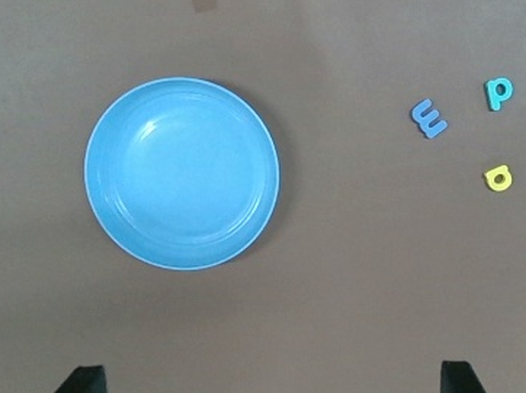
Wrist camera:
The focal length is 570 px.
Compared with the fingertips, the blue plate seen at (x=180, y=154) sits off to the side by 5.0 in left.
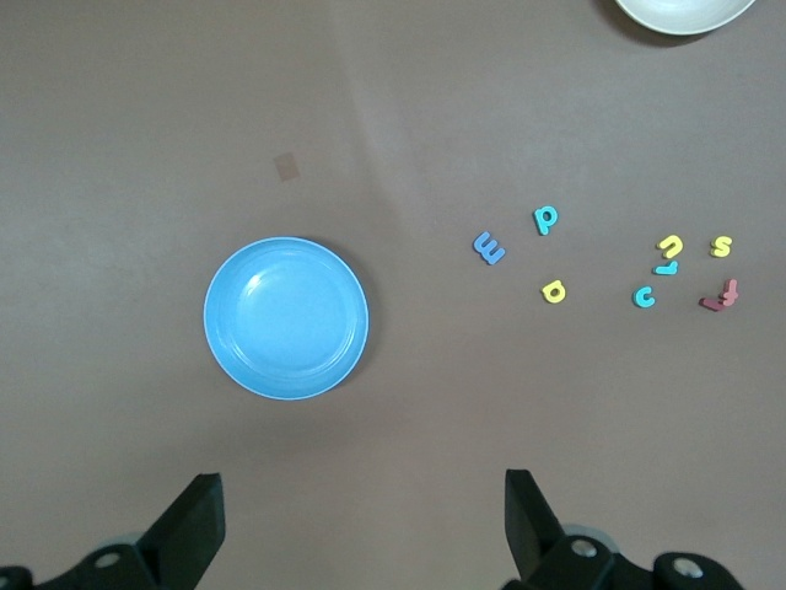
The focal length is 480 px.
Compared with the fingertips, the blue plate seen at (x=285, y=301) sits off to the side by 5.0 in left.
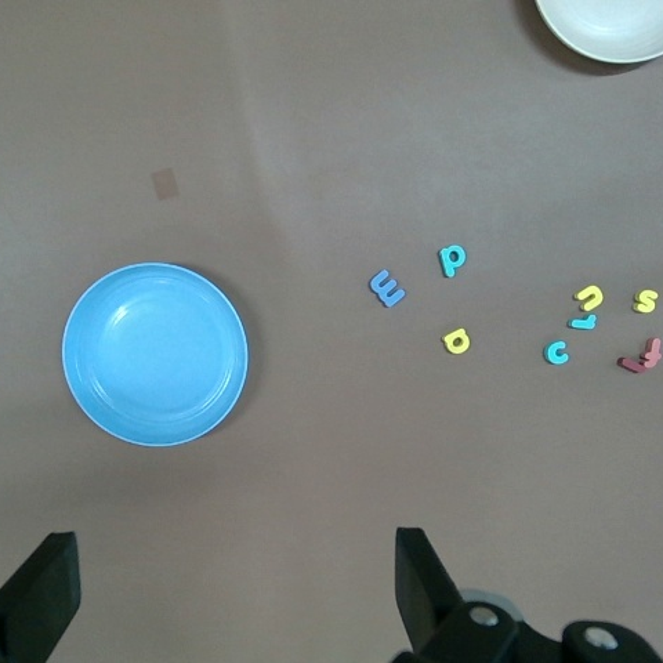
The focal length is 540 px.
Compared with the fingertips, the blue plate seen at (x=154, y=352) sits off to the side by 4.8 in left.
